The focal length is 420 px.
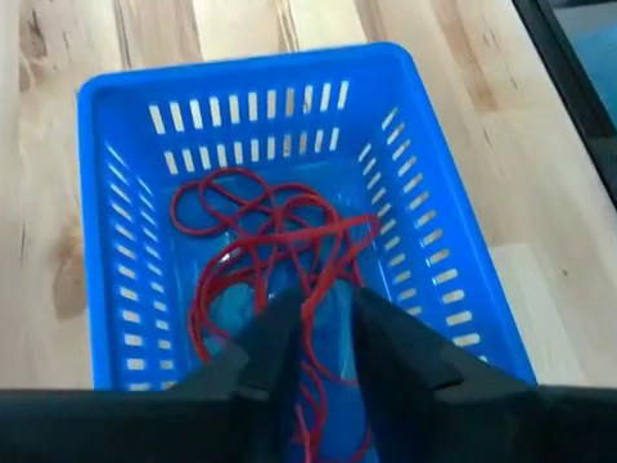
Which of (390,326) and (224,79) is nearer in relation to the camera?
(390,326)

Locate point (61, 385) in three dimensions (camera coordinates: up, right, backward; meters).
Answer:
(-0.058, -0.093, -0.151)

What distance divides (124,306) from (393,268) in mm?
103

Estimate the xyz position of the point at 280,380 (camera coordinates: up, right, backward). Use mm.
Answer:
(-22, -4, -61)

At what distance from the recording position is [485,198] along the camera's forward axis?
20.0cm

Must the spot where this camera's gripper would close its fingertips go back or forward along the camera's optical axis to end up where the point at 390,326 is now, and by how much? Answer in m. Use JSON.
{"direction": "back", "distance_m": 0.029}

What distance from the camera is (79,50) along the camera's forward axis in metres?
0.20

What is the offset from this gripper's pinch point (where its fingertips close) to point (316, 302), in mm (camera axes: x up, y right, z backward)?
(-8, -3, -55)

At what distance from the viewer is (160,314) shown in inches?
5.67

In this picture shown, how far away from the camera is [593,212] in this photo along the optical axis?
0.20 m

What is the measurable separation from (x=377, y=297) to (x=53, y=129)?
17.1 cm

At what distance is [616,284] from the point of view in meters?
0.19

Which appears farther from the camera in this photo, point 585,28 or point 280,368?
point 585,28

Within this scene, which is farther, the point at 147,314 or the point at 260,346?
the point at 147,314

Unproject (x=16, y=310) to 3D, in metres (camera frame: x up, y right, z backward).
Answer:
(-0.031, -0.115, -0.158)

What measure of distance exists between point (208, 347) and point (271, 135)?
88 mm

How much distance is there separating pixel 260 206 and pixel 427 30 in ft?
0.47

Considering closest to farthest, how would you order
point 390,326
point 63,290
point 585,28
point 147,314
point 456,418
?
point 456,418 < point 390,326 < point 147,314 < point 63,290 < point 585,28

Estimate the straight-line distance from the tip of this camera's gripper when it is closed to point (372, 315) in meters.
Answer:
0.02

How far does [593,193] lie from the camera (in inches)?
8.18

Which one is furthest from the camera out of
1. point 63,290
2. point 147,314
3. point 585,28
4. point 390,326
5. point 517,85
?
point 585,28

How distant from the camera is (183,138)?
160mm

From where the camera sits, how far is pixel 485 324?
0.13m

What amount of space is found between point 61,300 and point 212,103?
99mm

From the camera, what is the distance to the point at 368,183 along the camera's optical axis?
7.26 inches

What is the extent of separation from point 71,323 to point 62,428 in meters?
0.14

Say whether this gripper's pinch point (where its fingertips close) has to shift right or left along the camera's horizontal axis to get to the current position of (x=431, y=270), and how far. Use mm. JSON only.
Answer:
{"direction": "right", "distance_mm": 37}
